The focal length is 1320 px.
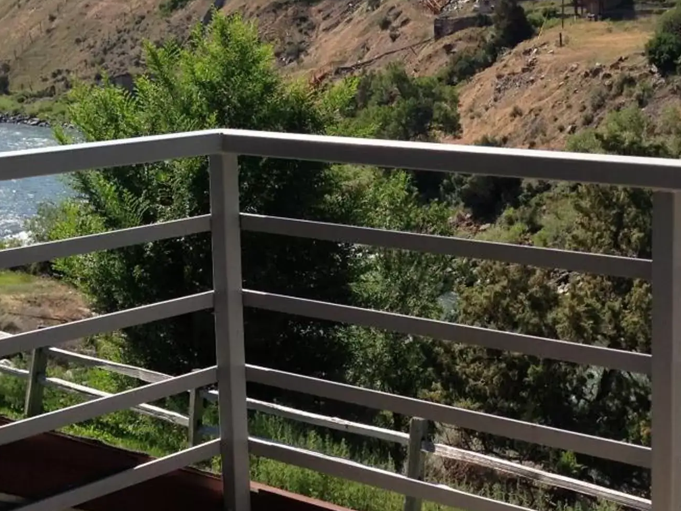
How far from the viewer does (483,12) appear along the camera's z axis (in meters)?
66.6

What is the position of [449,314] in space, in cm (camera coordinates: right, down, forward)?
(225, 120, 2697)

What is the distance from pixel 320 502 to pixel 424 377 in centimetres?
1655

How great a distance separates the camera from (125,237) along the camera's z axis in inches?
116

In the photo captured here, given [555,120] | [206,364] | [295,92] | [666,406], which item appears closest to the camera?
[666,406]

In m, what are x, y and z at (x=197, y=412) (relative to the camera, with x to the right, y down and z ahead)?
(-0.53, 0.60, 5.11)

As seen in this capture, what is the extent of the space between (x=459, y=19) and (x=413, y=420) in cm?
6431

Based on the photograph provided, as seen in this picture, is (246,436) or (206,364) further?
(206,364)

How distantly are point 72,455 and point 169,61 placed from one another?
1497cm

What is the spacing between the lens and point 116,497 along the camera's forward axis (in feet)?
10.5

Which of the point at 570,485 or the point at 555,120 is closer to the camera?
the point at 570,485

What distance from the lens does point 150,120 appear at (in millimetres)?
17110

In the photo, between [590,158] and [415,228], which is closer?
[590,158]

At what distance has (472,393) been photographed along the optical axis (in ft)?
66.1

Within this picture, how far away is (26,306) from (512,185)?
2412 cm

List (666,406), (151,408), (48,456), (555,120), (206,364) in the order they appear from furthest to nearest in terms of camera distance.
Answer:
(555,120), (206,364), (151,408), (48,456), (666,406)

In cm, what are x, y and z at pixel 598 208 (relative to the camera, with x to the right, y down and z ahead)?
(435, -79, 2193)

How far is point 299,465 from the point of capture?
3.37 metres

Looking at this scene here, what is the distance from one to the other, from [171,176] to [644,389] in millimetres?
8912

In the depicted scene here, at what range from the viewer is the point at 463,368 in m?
20.5

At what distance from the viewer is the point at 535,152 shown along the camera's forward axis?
8.95 ft

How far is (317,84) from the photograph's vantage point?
20448 millimetres

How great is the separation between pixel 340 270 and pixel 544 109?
35446 mm
